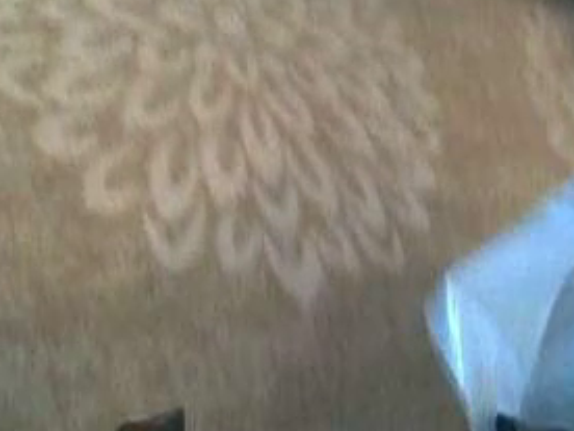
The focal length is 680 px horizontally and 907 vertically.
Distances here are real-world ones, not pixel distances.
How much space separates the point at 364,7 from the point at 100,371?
46.3cm

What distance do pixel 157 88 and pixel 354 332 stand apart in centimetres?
21.3

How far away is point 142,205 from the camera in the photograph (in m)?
0.480

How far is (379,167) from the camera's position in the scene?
0.613m

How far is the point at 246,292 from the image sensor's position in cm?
47.9

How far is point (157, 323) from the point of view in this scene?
0.435 m

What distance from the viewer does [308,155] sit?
58.2cm

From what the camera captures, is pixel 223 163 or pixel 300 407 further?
pixel 223 163

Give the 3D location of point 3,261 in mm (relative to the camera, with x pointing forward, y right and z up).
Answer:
(414, -171, -20)

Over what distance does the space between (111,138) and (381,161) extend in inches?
9.70

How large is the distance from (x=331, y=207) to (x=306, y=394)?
0.144 meters

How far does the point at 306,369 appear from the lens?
0.466m

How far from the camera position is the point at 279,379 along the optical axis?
1.484 ft

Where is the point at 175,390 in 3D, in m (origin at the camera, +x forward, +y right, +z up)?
(0.417, -0.067, -0.080)

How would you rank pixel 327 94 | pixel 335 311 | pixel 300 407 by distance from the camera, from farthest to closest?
pixel 327 94 > pixel 335 311 > pixel 300 407

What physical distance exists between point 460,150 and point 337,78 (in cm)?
13.7

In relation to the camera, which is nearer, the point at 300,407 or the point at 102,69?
the point at 300,407

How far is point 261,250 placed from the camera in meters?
0.504

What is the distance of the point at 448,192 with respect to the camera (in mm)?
636

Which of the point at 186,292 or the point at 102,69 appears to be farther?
the point at 102,69

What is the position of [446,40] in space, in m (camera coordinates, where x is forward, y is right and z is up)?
(0.780, 0.186, 0.152)

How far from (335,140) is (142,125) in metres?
0.177

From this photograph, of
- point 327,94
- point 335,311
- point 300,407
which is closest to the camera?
point 300,407
